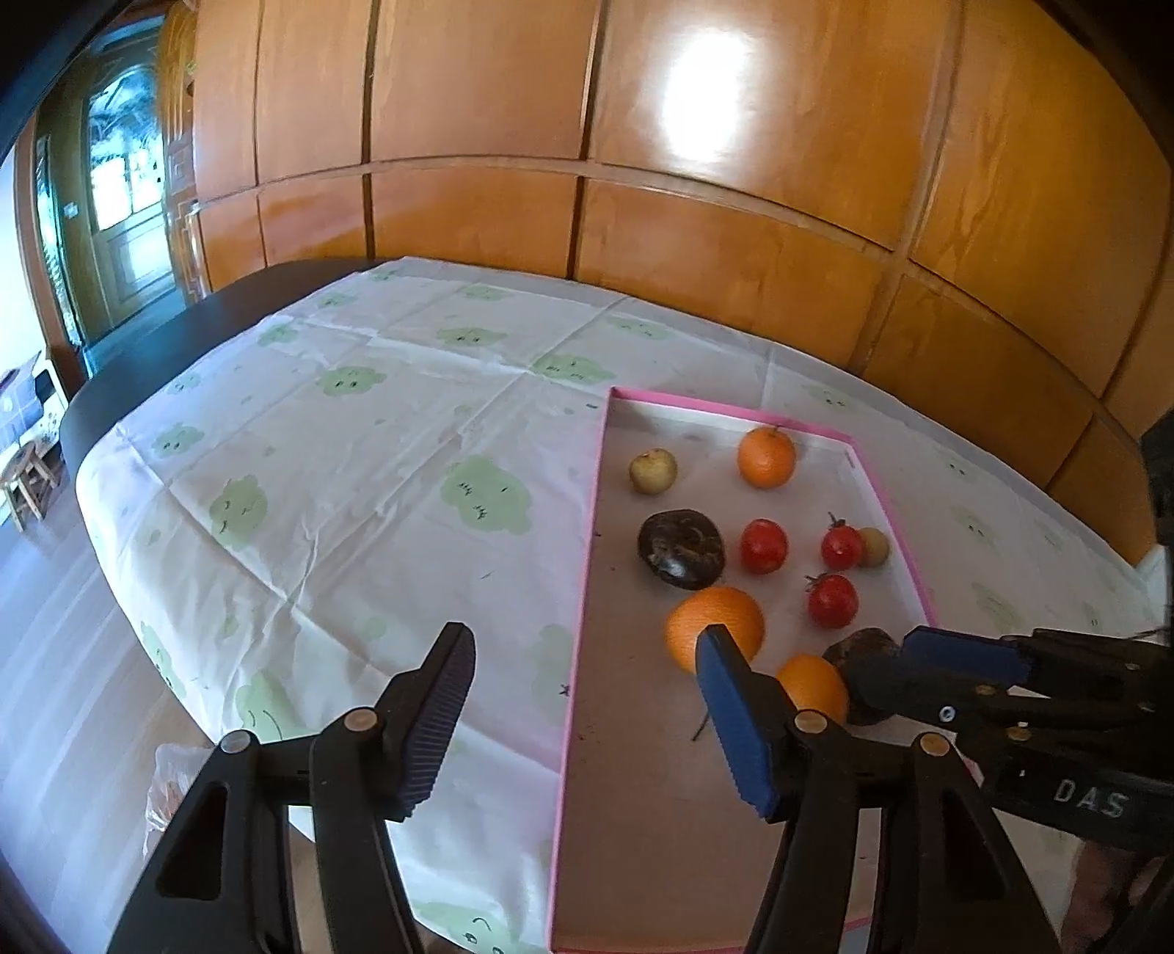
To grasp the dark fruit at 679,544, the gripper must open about 0.041 meters.
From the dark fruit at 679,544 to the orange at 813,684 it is 0.086 meters.
